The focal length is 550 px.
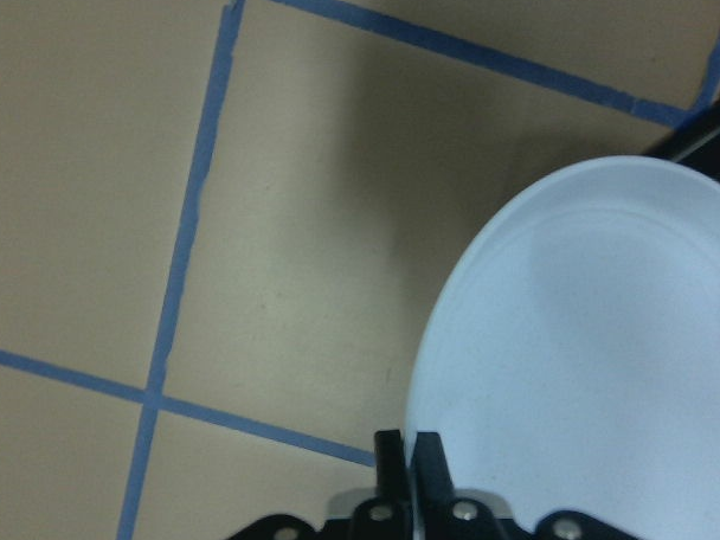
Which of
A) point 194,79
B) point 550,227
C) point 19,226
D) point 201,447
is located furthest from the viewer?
point 201,447

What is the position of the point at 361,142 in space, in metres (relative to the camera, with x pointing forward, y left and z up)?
(0.286, -0.001, 0.066)

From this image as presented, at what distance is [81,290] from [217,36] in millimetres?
159

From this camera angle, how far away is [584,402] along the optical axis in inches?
8.50

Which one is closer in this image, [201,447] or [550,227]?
[550,227]

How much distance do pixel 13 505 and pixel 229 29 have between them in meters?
0.317

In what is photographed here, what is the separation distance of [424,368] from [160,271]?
7.09 inches

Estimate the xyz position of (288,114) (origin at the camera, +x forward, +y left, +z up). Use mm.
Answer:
(284, 37, 80)

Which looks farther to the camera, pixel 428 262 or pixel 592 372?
pixel 428 262

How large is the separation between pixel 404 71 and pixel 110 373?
23.7 cm

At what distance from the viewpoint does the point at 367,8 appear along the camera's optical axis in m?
0.270

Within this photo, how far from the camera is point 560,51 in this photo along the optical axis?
10.71 inches

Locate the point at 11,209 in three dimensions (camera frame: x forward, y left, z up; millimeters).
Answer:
(300, 190, 33)

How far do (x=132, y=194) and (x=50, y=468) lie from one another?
0.595 ft

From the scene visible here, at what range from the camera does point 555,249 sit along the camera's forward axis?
20.7 cm

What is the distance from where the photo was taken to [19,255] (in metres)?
0.306

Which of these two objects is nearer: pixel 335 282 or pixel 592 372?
pixel 592 372

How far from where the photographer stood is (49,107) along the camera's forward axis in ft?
0.939

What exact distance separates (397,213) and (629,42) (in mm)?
142

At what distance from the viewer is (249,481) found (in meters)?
0.337

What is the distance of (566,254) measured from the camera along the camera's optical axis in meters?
0.209

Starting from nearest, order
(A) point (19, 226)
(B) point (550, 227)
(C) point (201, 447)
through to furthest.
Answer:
1. (B) point (550, 227)
2. (A) point (19, 226)
3. (C) point (201, 447)

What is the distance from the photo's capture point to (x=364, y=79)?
0.278 meters
